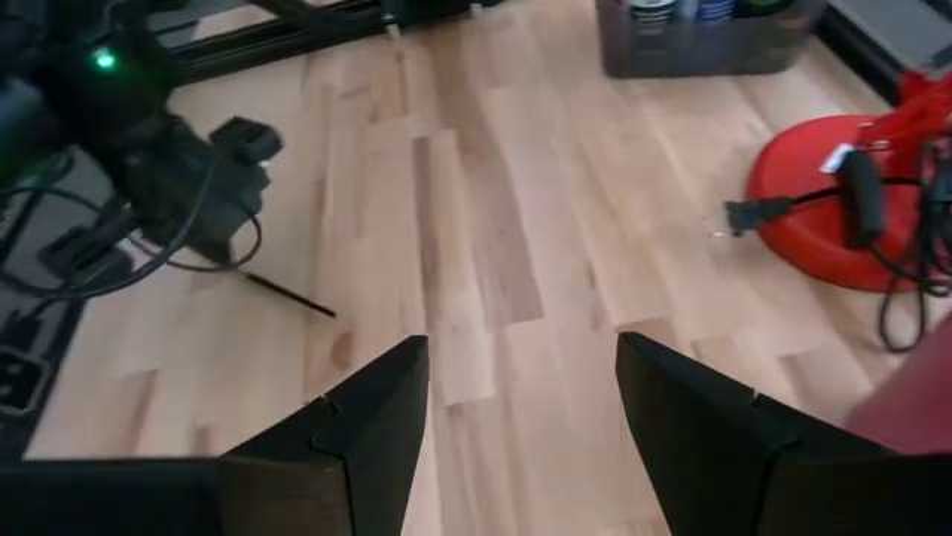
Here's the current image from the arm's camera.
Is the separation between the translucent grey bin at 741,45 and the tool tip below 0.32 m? no
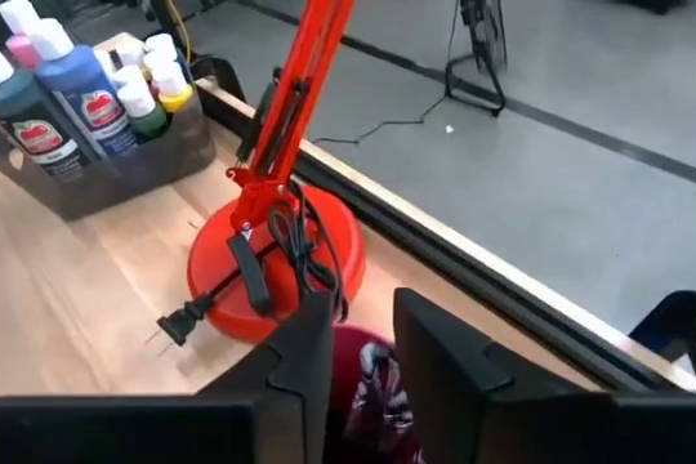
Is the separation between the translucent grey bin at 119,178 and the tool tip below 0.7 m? yes
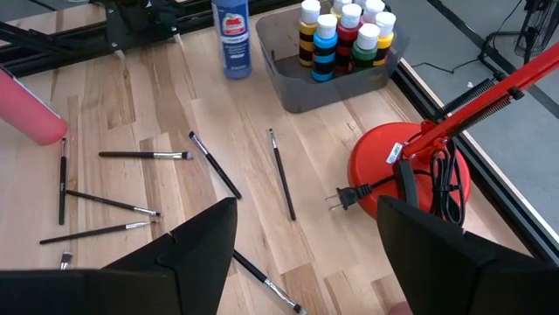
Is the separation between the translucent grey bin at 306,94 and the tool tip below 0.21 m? no
